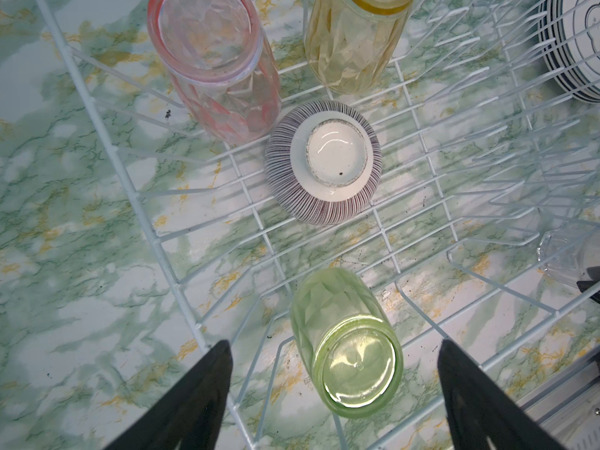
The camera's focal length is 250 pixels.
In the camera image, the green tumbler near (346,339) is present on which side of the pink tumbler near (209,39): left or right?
right

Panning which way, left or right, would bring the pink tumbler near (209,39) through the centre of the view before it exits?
left

